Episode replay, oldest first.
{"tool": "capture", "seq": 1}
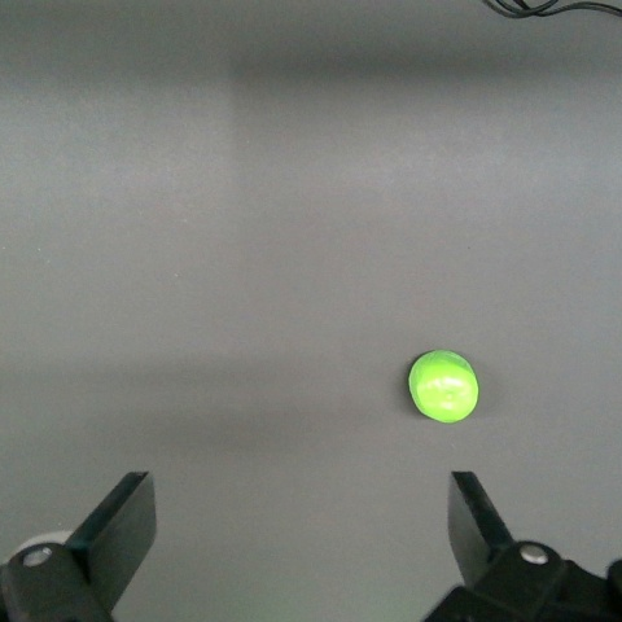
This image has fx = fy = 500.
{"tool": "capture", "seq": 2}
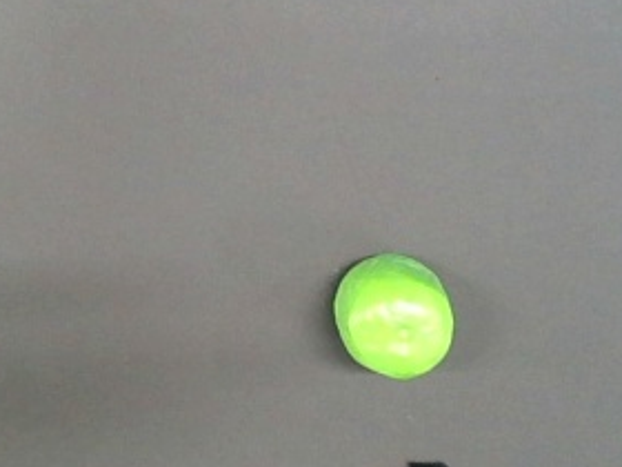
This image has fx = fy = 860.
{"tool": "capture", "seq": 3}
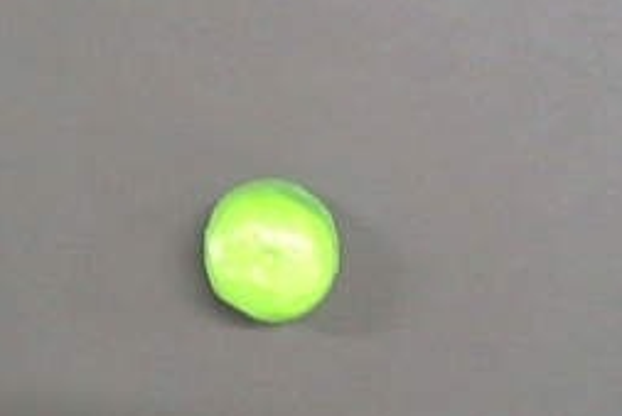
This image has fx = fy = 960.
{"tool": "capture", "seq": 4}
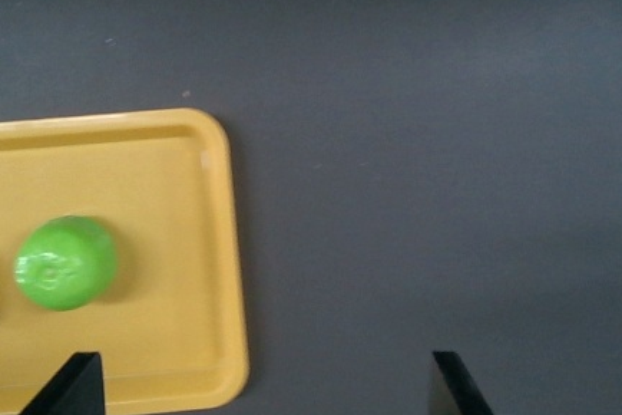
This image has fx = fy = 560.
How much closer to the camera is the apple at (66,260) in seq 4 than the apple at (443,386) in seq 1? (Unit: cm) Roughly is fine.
10
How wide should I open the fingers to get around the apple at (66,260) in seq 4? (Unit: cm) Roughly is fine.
8
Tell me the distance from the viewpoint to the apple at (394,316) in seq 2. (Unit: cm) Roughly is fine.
53
